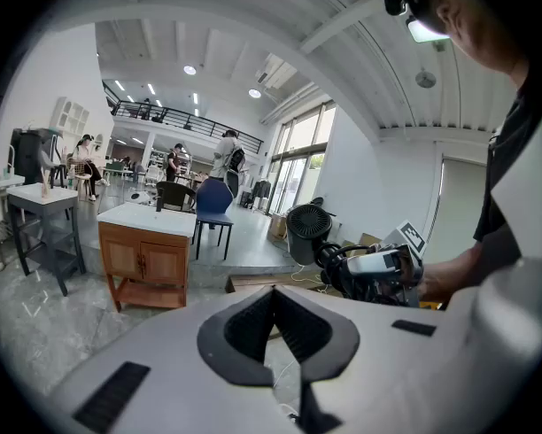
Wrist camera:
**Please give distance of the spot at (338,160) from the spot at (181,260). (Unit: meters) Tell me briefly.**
About 3.09 meters apart.

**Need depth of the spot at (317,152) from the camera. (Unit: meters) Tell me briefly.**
Depth: 3.55 meters.

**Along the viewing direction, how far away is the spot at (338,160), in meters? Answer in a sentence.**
The camera is 2.56 meters from the spot at (338,160).

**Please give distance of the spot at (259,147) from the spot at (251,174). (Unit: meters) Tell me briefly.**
Estimated: 1.45 meters.

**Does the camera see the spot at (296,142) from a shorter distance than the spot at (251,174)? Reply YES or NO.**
YES

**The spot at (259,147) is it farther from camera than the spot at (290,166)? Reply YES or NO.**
YES

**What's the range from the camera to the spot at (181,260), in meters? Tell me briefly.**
0.71 meters from the camera.

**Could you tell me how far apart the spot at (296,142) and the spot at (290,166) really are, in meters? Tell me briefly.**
Straight line: 1.04 meters.

